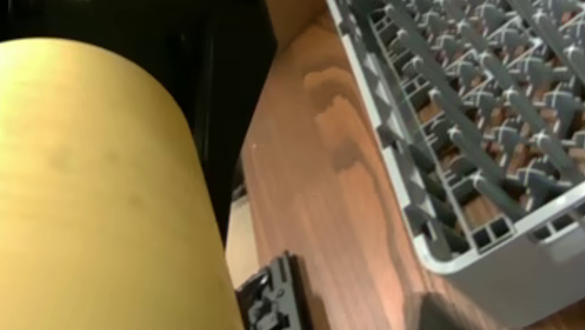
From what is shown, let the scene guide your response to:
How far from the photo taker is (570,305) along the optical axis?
1.318ft

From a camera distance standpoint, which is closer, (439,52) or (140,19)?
(140,19)

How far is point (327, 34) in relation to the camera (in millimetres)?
831

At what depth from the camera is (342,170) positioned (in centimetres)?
65.0

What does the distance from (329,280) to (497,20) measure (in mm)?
326

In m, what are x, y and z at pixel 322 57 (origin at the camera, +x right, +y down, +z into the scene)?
(0.046, -0.163, 0.809)

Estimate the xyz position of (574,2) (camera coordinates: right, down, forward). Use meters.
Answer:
(0.266, -0.153, 0.497)

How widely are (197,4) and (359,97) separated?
56.9 centimetres

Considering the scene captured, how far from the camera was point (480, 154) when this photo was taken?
489 millimetres

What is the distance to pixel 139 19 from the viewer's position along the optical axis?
0.458 ft

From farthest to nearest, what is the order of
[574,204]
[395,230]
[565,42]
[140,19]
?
1. [395,230]
2. [565,42]
3. [574,204]
4. [140,19]

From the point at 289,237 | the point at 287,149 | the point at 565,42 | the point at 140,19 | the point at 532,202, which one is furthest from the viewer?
the point at 287,149

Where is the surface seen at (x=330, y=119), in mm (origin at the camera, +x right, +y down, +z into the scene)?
(51, -62, 716)

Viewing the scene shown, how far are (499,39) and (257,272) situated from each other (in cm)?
36.7

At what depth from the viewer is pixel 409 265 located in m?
0.520

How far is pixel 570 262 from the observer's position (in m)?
0.367

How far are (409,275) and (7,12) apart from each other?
446mm

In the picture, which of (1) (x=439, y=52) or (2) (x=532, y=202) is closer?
(2) (x=532, y=202)

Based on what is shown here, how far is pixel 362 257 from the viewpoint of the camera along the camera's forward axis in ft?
1.853

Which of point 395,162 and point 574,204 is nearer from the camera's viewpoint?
point 574,204

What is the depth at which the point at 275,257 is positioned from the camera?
0.663 metres

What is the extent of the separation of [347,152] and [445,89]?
5.95 inches

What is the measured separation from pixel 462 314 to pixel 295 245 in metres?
0.234
